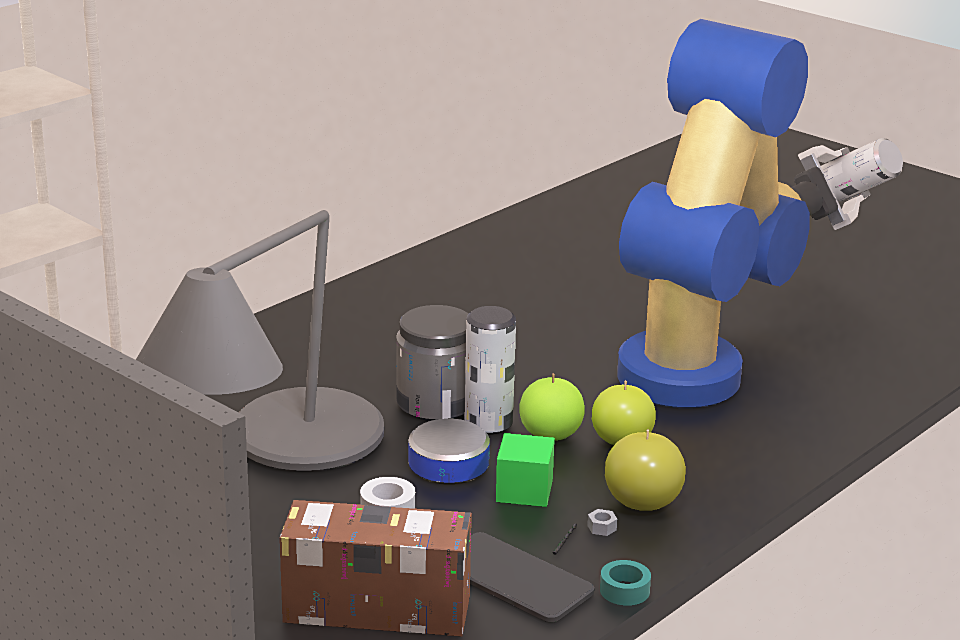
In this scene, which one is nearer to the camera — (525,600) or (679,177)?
(525,600)

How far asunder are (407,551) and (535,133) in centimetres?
397.1

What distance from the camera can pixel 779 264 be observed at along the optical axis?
2.154 metres

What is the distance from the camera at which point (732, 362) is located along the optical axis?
2.054m

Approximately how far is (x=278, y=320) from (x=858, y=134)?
12.012 feet

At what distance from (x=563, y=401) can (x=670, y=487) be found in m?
0.178

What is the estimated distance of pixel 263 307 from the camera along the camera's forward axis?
4.377 m

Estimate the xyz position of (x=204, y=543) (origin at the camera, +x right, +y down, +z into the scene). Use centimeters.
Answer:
(-18.6, 15.1, 121.7)

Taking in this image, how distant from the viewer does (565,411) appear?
1.921 meters

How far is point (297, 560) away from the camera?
1.619m

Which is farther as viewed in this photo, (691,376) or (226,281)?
(691,376)

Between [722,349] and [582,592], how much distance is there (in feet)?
1.599

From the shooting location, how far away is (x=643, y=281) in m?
2.328

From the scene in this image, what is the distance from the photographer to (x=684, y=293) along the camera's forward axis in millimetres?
1993

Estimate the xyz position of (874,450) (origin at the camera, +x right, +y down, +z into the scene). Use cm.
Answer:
(42.8, 14.2, 196.0)

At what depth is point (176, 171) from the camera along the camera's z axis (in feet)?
16.918

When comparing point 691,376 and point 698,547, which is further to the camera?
point 691,376
